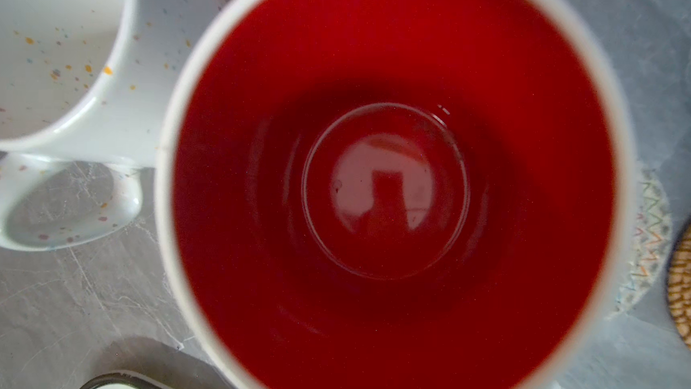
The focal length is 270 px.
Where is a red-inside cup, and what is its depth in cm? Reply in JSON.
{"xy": [395, 188], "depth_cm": 12.8}
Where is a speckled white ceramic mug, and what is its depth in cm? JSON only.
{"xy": [74, 64], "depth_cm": 11.9}
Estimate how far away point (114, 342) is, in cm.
19.6
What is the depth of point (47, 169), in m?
0.10
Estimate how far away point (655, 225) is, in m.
0.14
